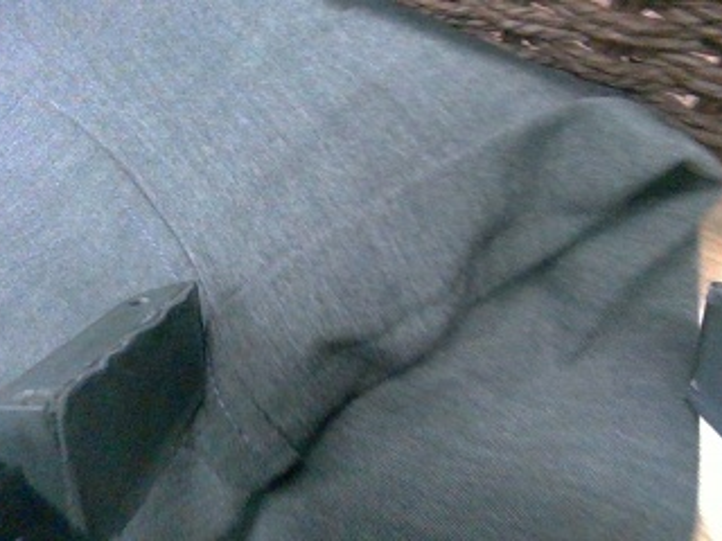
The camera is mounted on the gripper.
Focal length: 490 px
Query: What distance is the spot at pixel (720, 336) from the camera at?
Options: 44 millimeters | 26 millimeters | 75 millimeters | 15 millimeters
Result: 75 millimeters
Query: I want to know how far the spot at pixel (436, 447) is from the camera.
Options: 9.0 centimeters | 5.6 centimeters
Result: 9.0 centimeters
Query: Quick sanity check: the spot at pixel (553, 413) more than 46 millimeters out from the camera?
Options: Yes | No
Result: Yes
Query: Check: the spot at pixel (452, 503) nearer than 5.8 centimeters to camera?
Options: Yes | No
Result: No
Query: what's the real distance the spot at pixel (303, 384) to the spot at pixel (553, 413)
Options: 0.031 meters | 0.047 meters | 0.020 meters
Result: 0.047 meters
